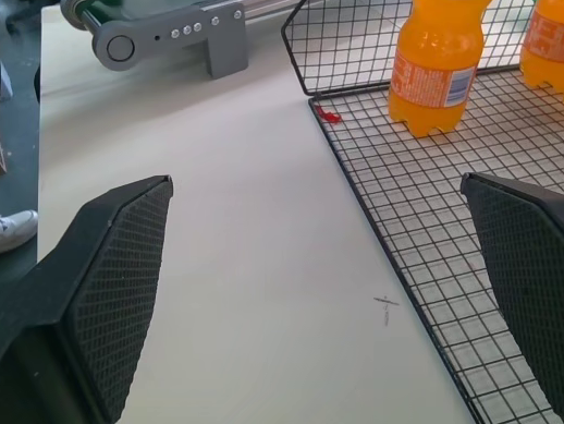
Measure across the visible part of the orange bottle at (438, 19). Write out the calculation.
Actual size ≈ 5.1 cm
Endpoints: (409, 12), (483, 31)
Apparent size = √((483 − 409)² + (31 − 12)²) = 76 px
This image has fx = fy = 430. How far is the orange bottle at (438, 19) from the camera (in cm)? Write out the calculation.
Depth = focal length × actual size ÷ apparent size = 430 × 5.1 ÷ 76 = 28.9 cm
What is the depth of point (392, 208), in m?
0.29
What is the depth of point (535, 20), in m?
0.37
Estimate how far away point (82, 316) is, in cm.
5.8
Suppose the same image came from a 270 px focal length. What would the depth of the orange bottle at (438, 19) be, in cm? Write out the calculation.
Depth = focal length × actual size ÷ apparent size = 270 × 5.1 ÷ 76 = 18.1 cm
